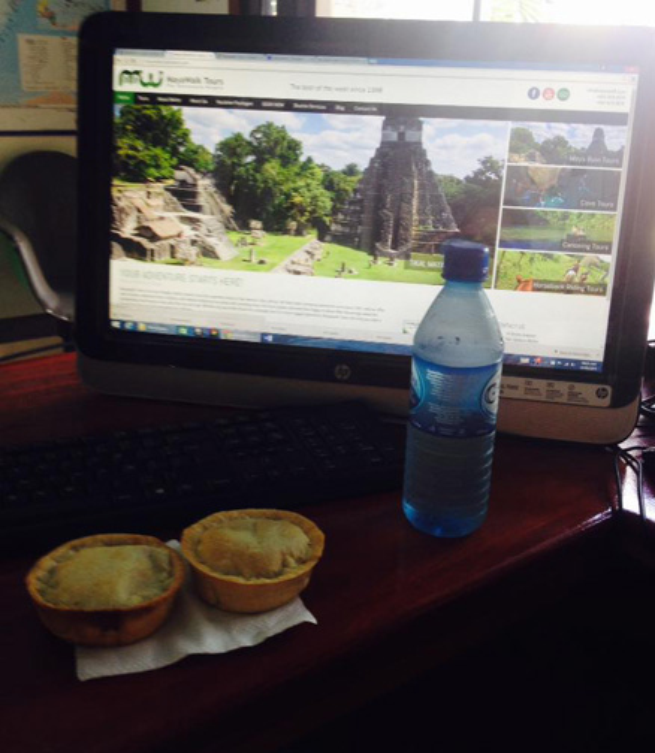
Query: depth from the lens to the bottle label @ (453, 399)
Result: 81.3 centimetres
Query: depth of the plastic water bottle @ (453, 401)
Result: 81.4 centimetres
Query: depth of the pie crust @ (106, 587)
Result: 72.3 centimetres
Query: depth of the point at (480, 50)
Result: 94.5 centimetres
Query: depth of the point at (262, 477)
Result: 87.2 centimetres
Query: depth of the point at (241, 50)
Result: 98.2 centimetres
